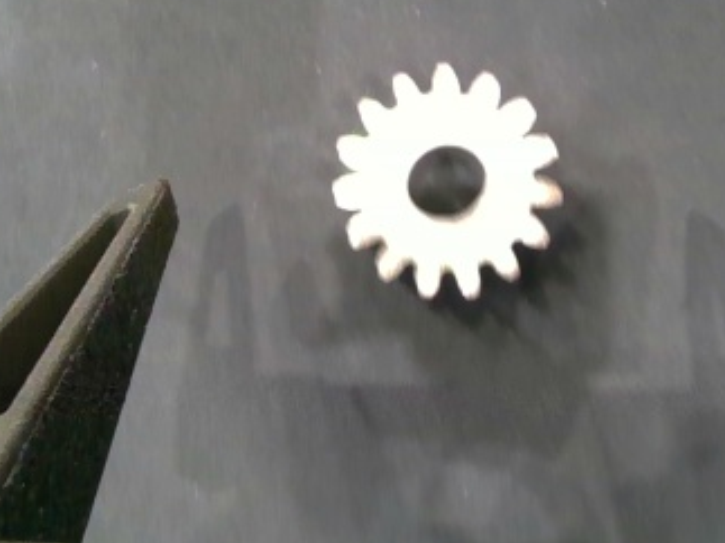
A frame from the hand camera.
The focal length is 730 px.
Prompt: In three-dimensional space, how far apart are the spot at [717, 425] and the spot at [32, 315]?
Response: Roughly 14.1 centimetres

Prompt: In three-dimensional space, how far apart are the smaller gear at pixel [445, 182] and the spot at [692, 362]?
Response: Roughly 6.9 centimetres

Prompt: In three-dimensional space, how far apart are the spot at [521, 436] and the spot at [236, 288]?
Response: Roughly 7.2 centimetres

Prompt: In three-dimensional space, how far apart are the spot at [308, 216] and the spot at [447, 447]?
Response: Roughly 6.1 centimetres

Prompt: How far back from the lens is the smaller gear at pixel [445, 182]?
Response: Roughly 14.9 centimetres

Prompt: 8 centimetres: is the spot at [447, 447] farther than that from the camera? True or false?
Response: True

